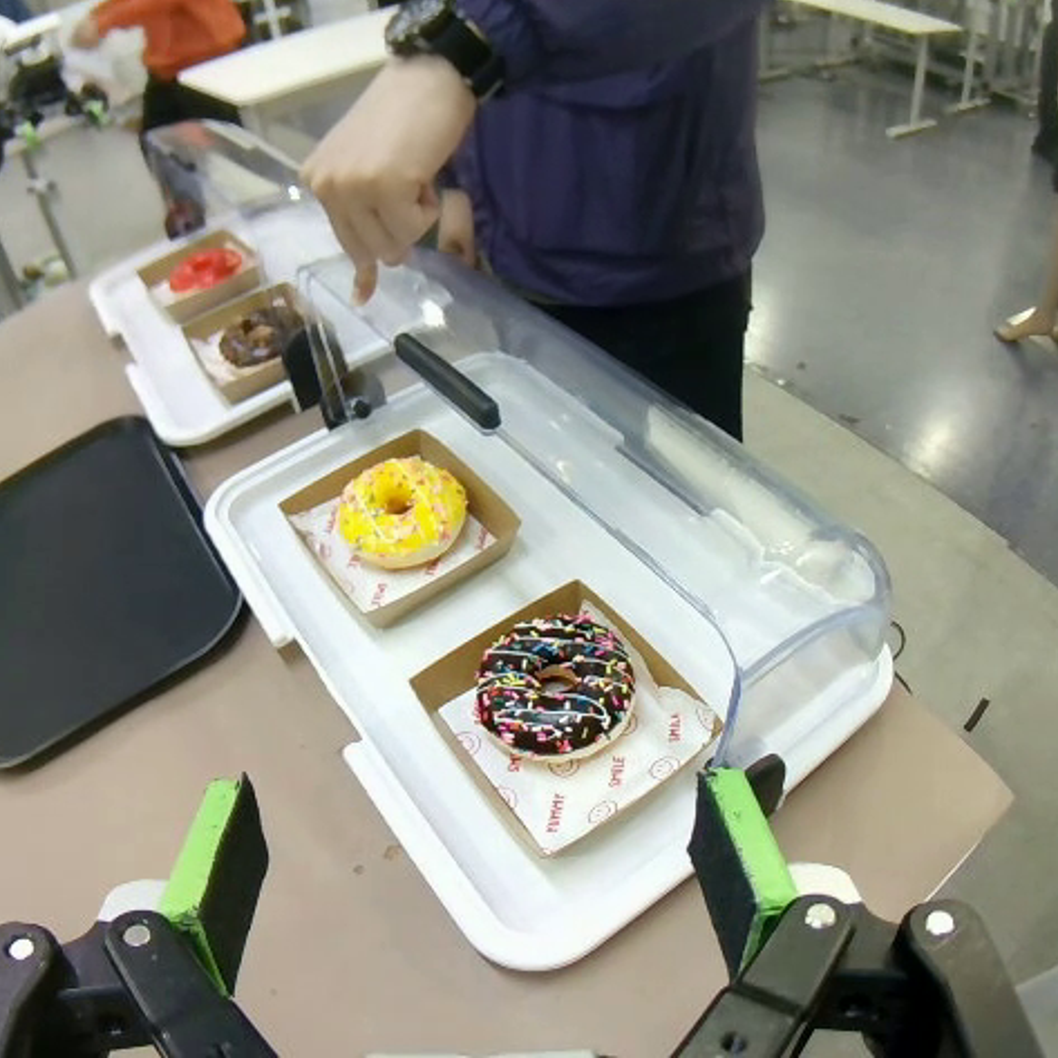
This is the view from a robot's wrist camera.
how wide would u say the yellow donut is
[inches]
Roughly 3.4 inches
